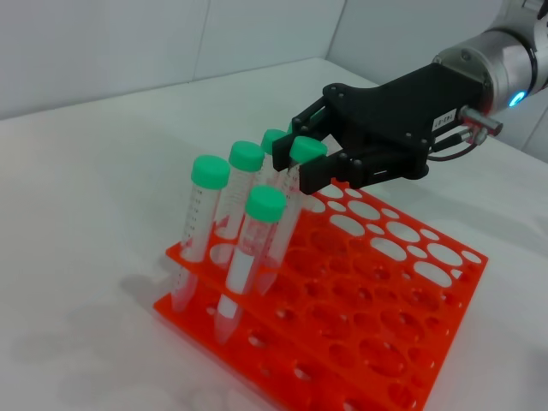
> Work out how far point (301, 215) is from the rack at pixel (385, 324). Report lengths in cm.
11.1
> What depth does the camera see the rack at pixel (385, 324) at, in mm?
333
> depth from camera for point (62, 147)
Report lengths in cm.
47.3
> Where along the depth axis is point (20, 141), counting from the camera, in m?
0.461
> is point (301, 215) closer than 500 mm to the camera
yes
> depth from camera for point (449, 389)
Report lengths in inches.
14.5
